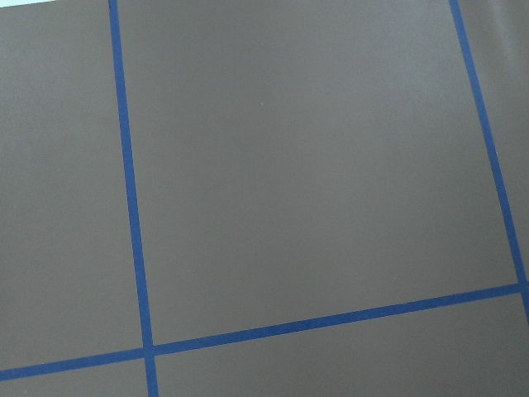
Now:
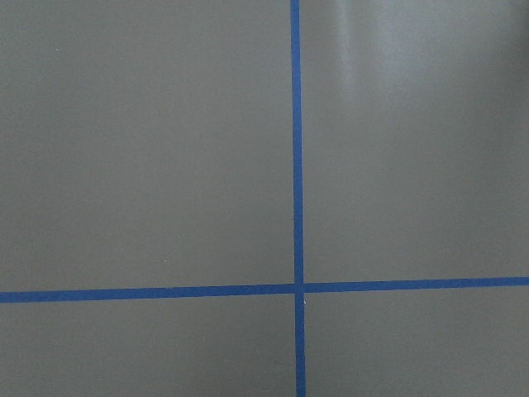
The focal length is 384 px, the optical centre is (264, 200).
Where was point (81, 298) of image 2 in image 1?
[327, 323]
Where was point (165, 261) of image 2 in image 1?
[394, 279]
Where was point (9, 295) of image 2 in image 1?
[266, 330]
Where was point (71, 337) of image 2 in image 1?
[326, 361]
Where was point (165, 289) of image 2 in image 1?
[400, 305]
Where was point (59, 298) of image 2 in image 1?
[309, 326]
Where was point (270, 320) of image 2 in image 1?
[503, 322]
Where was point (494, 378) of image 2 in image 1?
out of view
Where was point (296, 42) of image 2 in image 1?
[468, 52]
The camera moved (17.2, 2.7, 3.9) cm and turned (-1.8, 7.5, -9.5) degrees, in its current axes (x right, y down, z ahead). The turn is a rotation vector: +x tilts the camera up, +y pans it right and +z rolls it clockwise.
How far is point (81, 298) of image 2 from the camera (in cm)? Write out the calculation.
In image 1: (327, 323)
Lens distortion: small
With the camera's turn undone = (327, 323) rotated by (1.8, -7.5, 9.5) degrees = (256, 313)
Disparity in x = 256 − 81 = 175 px
Pixels from centre = 256 − 264 = -8 px
Depth = (focal length × move right − pixels from centre × move ahead) ÷ disparity = (384 × 17.2 − (-8) × 3.9) ÷ 175 = (6604.8 − (-31.2)) ÷ 175 = 6636 ÷ 175 = 37.9 cm
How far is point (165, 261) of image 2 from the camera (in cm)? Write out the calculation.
In image 1: (394, 279)
Lens distortion: small
With the camera's turn undone = (394, 279) rotated by (1.8, -7.5, 9.5) degrees = (327, 280)
Disparity in x = 327 − 165 = 162 px
Pixels from centre = 327 − 264 = 63 px
Depth = (focal length × move right − pixels from centre × move ahead) ÷ disparity = (384 × 17.2 − 63 × 3.9) ÷ 162 = (6604.8 − 245.7) ÷ 162 = 6359.1 ÷ 162 = 39.3 cm
